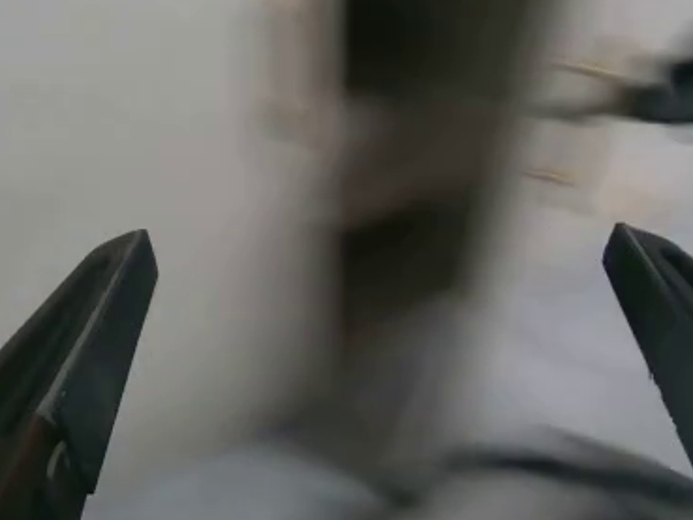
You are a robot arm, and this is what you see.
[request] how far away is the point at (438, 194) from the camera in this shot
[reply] About 64.1 cm from the camera.
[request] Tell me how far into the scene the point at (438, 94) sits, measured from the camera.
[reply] Maybe 55.1 cm.
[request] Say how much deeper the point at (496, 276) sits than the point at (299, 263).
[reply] The point at (496, 276) sits 22.0 cm further back.
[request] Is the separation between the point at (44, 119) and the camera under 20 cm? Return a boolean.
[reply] false
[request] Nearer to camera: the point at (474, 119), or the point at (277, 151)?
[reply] The nearer one is the point at (277, 151).
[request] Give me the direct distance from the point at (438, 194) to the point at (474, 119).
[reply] That's roughly 8.6 cm.
